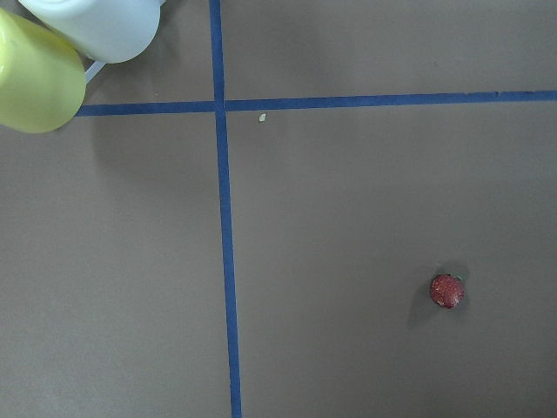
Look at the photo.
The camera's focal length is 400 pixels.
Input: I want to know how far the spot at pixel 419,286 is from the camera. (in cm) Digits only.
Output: 39.6
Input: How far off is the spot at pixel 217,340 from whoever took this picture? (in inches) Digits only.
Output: 15.3
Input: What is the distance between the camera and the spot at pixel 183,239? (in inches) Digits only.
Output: 15.0
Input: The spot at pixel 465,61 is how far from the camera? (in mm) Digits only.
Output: 381
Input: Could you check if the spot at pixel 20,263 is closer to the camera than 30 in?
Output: Yes
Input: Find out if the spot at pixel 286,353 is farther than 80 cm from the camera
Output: No
